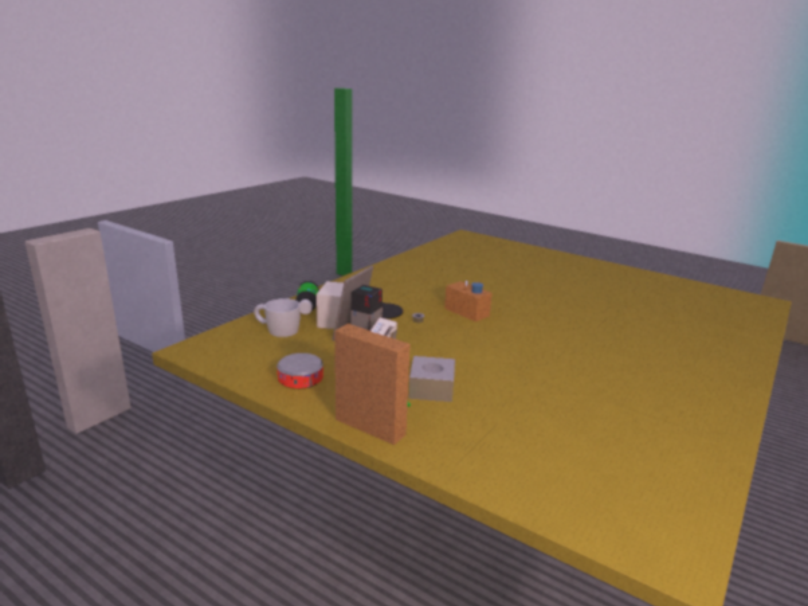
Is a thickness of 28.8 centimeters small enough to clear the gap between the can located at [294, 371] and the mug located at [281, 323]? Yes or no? no
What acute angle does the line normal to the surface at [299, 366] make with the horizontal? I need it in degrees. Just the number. 89
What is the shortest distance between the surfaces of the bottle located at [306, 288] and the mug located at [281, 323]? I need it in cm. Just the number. 3.8
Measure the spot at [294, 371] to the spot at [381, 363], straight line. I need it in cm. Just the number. 24.9
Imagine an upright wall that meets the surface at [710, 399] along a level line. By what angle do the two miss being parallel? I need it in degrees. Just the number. 90
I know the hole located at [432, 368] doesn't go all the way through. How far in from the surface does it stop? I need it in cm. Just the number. 0.9
